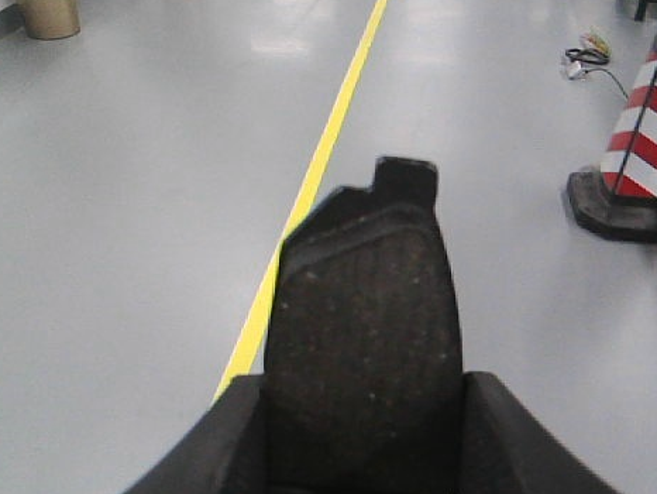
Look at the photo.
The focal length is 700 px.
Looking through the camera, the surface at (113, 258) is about 189 cm away.
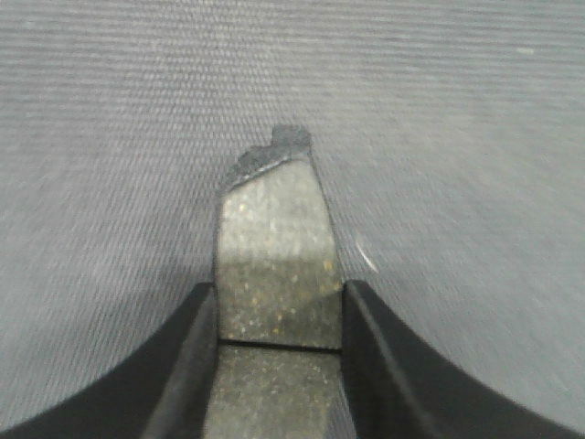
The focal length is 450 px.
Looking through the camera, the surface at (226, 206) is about 12 cm away.
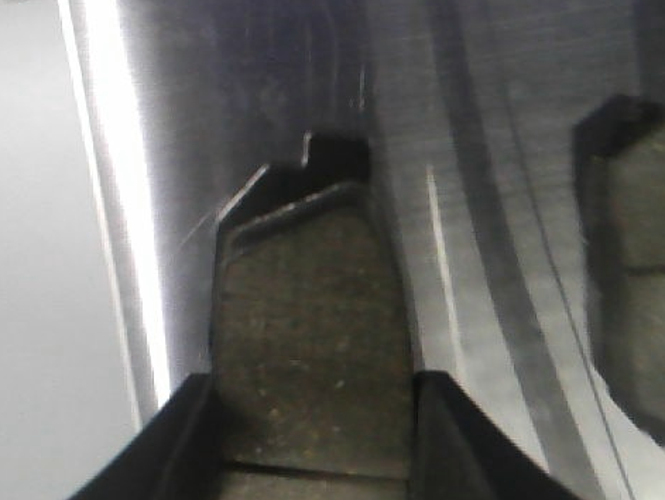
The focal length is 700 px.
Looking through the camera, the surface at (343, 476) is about 11 cm away.
